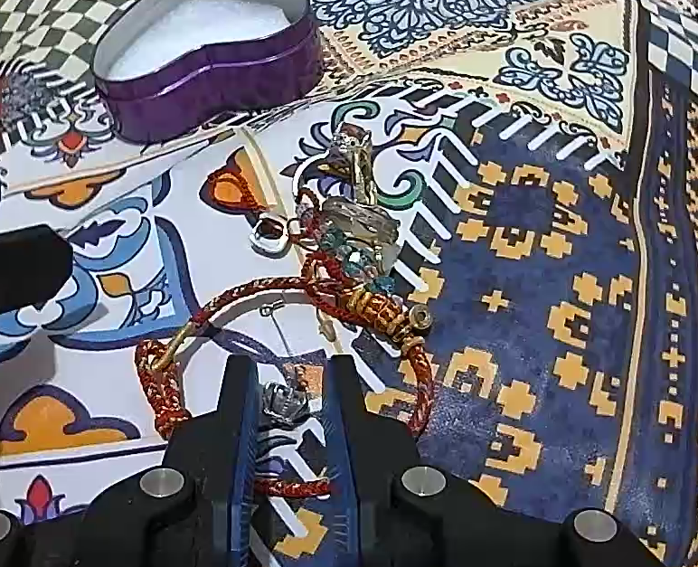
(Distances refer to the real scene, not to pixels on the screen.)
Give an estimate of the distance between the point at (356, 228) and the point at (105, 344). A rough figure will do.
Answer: Around 3 inches
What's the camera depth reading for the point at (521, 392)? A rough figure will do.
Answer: Around 5 inches
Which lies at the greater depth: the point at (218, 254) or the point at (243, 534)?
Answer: The point at (218, 254)
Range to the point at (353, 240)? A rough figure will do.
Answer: Around 6 inches
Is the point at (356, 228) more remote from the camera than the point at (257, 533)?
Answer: Yes
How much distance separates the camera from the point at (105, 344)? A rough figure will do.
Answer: Around 5 inches
